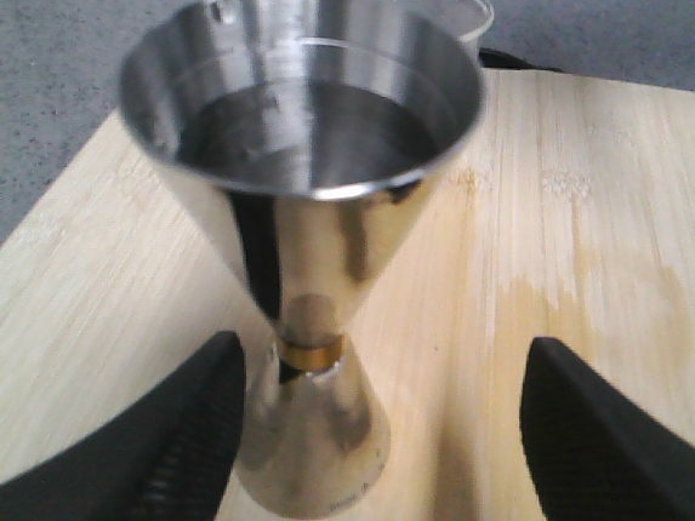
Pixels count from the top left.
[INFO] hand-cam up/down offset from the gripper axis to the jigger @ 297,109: 53 mm up
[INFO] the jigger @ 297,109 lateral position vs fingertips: 14 mm left
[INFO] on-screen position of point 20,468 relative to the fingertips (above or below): below
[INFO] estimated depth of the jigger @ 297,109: 95 mm
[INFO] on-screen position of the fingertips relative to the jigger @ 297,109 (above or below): below
